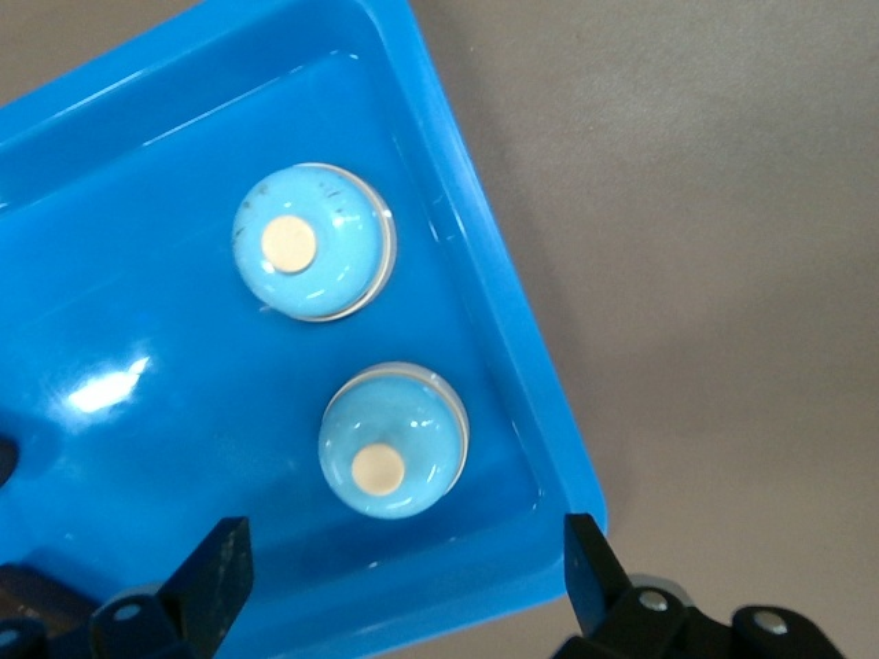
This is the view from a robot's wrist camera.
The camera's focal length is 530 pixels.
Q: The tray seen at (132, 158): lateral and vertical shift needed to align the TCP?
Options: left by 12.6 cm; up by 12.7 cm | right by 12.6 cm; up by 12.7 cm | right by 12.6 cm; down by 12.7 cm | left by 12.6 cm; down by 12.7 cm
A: left by 12.6 cm; up by 12.7 cm
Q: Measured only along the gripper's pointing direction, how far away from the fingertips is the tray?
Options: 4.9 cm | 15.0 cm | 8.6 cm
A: 8.6 cm
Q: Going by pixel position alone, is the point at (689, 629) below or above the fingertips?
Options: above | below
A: below
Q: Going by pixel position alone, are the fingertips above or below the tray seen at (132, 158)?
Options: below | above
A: below
